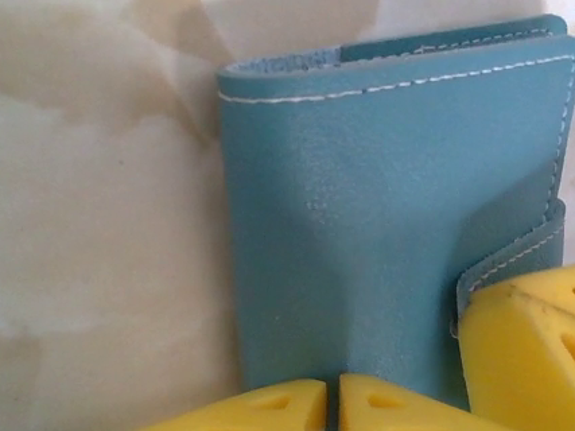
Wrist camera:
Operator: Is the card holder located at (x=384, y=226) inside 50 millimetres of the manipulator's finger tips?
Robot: yes
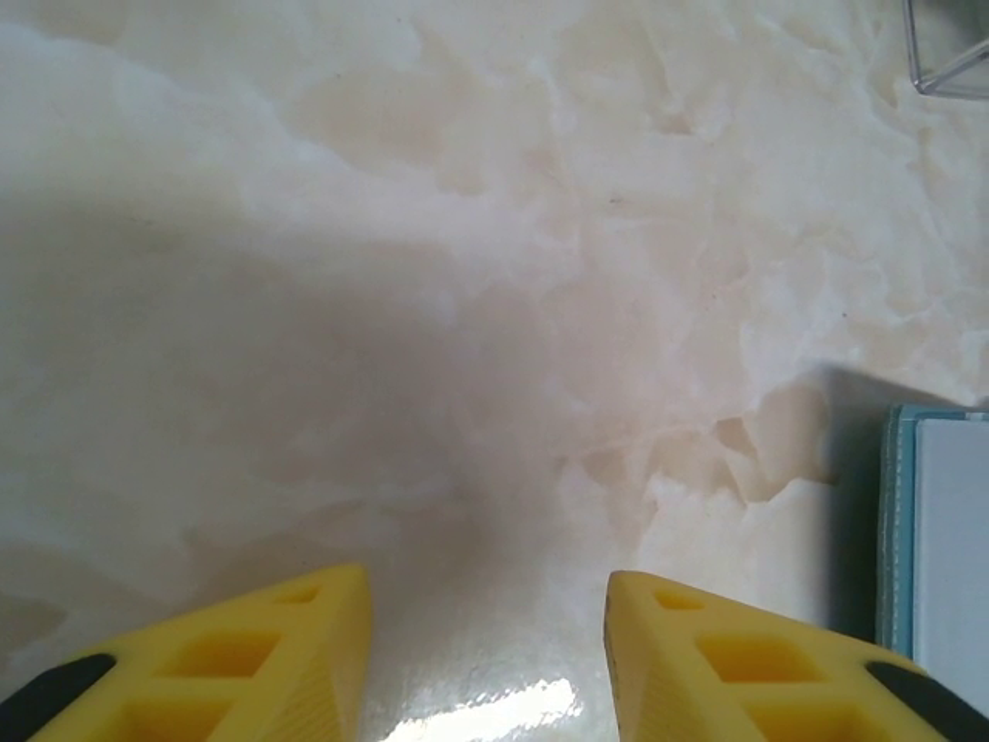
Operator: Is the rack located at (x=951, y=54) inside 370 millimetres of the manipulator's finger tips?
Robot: yes
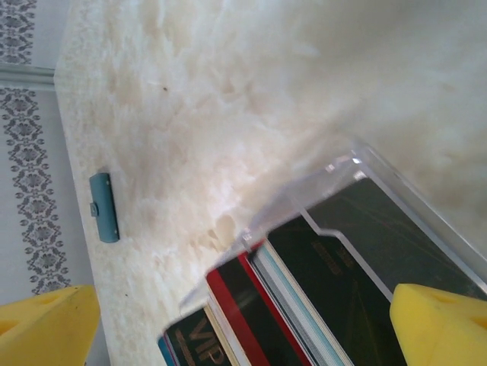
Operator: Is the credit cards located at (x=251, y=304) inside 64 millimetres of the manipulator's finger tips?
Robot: yes
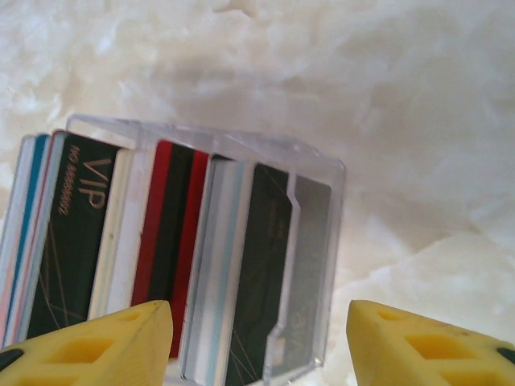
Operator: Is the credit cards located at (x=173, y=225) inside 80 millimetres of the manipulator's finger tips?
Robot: yes
